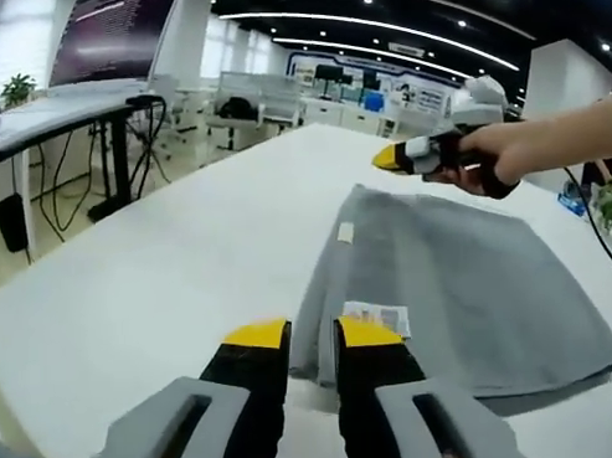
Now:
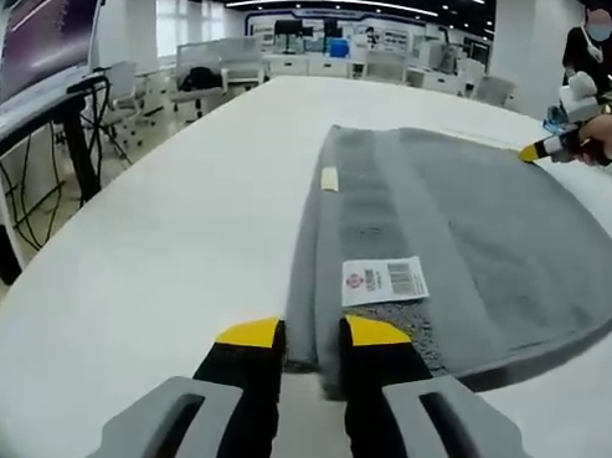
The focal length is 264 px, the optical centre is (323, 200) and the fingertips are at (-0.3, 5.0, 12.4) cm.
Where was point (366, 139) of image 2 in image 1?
[384, 201]
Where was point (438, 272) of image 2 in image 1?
[422, 321]
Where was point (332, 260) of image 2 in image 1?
[337, 299]
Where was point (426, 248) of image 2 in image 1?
[416, 301]
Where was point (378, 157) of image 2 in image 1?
[391, 218]
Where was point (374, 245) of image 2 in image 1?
[373, 292]
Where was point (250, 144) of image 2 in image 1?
[281, 188]
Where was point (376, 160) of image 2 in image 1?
[389, 221]
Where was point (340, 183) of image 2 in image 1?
[355, 237]
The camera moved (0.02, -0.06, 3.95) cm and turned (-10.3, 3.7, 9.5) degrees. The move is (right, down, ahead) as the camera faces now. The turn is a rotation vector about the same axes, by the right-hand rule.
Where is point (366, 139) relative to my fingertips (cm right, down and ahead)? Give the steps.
Match in image 1: (384, 201)
Lens distortion: small
Without the rotation = (384, 201) rotated by (10.3, -3.7, -9.5) degrees = (363, 145)
Disparity in y = 145 - 139 = 6 px, too small to triangulate
Estimated depth ≈ 34.3 cm
Right of the camera ≈ 5.8 cm
Down from the camera ≈ -8.1 cm
Offset = (right, down, depth) - fingertips = (5.8, -8.1, 34.3) - (-0.3, 5.0, 12.4) = (6.1, -13.1, 21.9) cm
If I closed now, would that point be between the fingertips? no
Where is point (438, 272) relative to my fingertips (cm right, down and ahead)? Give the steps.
Match in image 1: (422, 321)
Lens distortion: too large to triangulate
Estimated depth ≈ 15.2 cm
Right of the camera ≈ 7.4 cm
Down from the camera ≈ 4.6 cm
Offset = (right, down, depth) - fingertips = (7.4, 4.6, 15.2) - (-0.3, 5.0, 12.4) = (7.7, -0.4, 2.8) cm
If I closed now, would that point be between the fingertips? no
